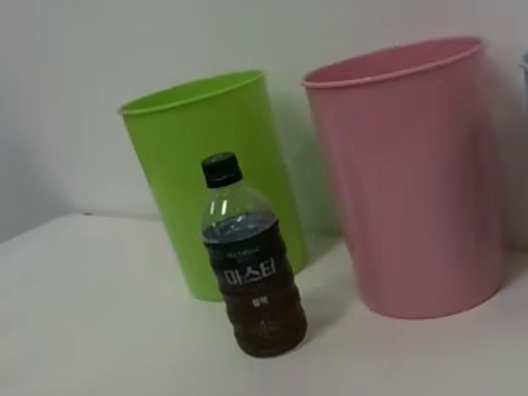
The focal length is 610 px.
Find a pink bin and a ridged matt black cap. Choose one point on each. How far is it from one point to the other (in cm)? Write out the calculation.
Pink bin: pixel (410, 157), depth ≈ 48.2 cm
Ridged matt black cap: pixel (222, 167), depth ≈ 49.3 cm
Gap across the image ≈ 15.1 cm
Depth gap = 49.3 - 48.2 = 1.1 cm
Distance = sqrt(gap across the image^2 + depth gap^2) = sqrt(15.1^2 + 1.1^2) = 15.1 cm
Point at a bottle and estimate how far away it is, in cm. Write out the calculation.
Position in the image: (243, 239)
Opposite edges: (214, 156), (281, 352)
Span in pixels = sqrt((281 - 214)^2 + (352 - 156)^2) = 207 px
Physical span ≈ 18.2 cm
Distance = focal length * physical span / span in pixels = 610 * 18.2 / 207 = 53.6 cm
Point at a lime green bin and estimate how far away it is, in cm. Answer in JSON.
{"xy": [171, 136], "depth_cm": 58.9}
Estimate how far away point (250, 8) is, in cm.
68.6
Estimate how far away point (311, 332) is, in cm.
57.4
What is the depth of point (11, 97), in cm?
106.8
